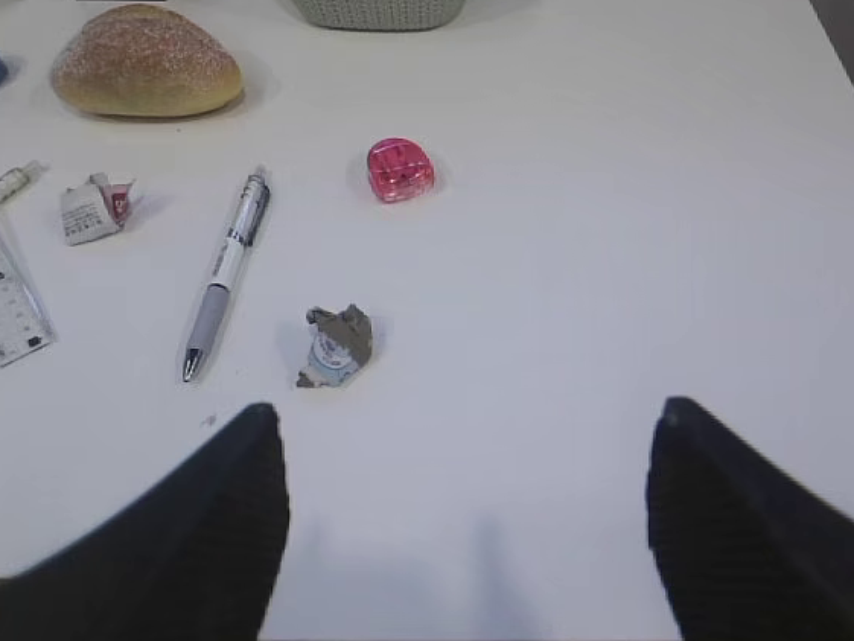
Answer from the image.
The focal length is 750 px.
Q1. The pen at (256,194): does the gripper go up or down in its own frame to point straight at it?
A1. down

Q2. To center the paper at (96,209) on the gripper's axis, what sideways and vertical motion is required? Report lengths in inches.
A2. left 8, then down 3

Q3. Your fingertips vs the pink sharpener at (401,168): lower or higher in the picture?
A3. lower

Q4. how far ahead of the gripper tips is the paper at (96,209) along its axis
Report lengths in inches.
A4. 12

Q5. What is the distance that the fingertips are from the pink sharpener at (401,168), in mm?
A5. 340

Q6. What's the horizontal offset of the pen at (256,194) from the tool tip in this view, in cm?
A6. left 12

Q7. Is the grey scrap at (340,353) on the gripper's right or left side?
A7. left

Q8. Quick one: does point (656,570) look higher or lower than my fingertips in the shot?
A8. lower

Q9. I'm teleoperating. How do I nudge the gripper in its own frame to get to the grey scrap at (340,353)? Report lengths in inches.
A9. left 2, then down 5, then forward 9

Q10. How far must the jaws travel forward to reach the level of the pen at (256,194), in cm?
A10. 32

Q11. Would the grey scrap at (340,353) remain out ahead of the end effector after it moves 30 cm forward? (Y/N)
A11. N

